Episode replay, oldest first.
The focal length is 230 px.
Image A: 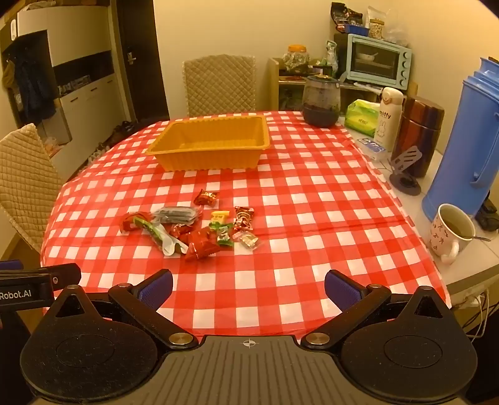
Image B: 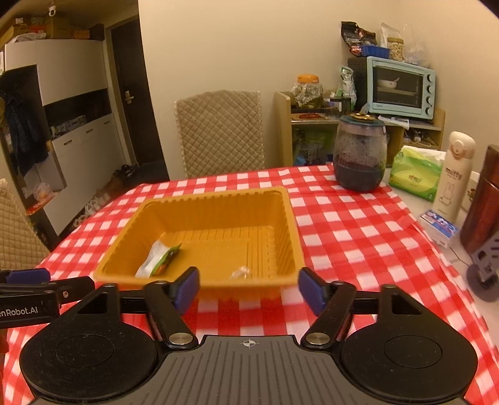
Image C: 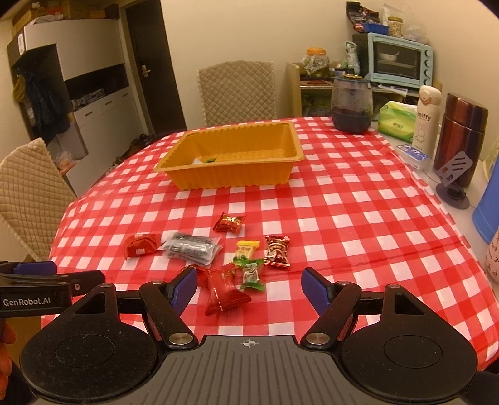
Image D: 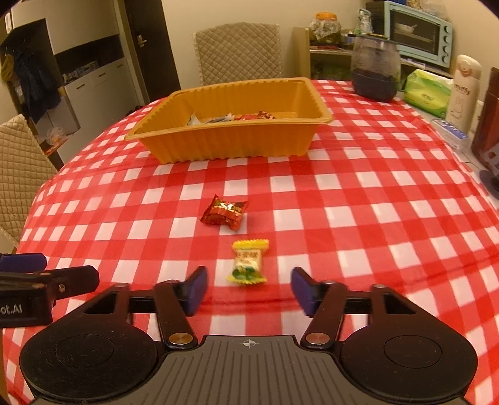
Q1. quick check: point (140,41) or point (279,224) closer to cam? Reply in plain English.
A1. Point (140,41) and point (279,224) differ in depth, and the closer of them is point (279,224).

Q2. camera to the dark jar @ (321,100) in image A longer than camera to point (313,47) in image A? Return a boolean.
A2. false

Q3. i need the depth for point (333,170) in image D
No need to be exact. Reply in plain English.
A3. Judging by eye, point (333,170) in image D is 28 cm from the camera.

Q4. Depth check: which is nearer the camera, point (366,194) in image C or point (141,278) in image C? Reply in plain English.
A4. Between point (366,194) in image C and point (141,278) in image C, the one closer to the camera is point (141,278) in image C.

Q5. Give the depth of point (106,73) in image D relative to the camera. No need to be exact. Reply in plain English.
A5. Along the camera's viewing axis, point (106,73) in image D is 193 cm out.

